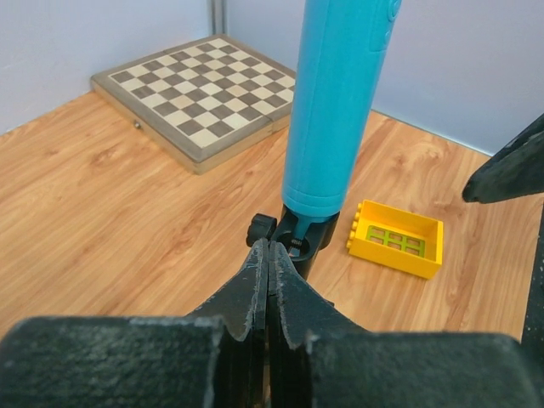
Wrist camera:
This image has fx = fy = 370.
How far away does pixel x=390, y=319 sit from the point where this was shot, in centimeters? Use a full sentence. From where the picture was taken, pixel x=390, y=319 is about 38.2 cm away.
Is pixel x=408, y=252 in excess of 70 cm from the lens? no
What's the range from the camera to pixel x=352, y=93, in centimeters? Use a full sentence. Pixel x=352, y=93 sits 16.1 cm from the camera.
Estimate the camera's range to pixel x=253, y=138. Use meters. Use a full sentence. Pixel x=253, y=138 lies at roughly 0.551 m from the camera.
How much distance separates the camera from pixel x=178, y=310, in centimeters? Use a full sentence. Looking through the camera, pixel x=178, y=310 is about 37.2 cm away.
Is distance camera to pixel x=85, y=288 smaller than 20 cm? no
